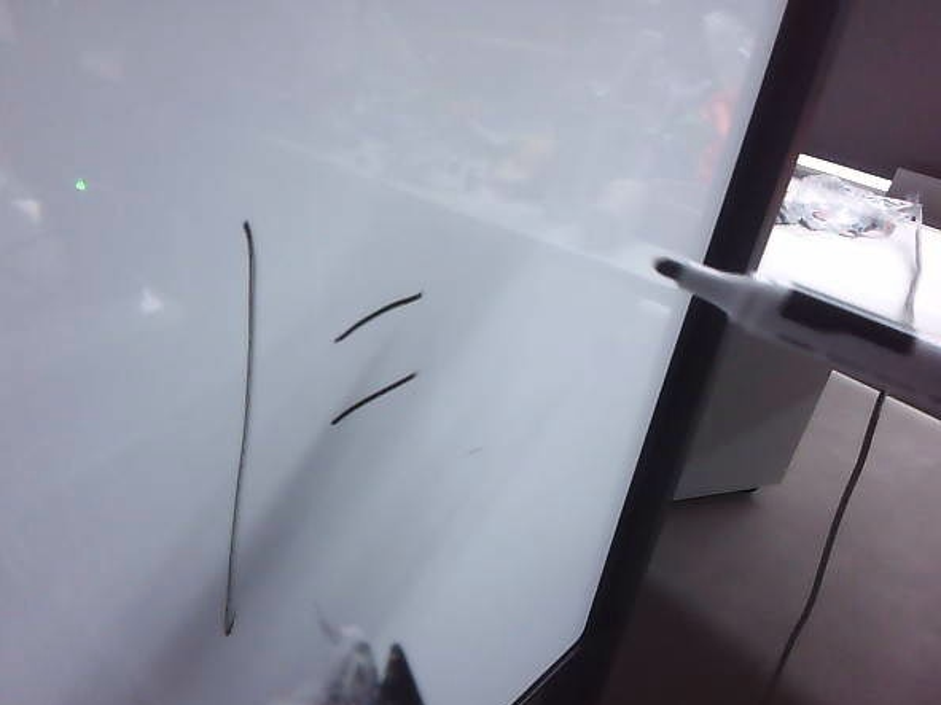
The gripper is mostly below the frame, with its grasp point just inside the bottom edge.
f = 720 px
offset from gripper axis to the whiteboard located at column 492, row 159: right 2 cm, up 3 cm
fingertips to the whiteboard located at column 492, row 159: 16 cm
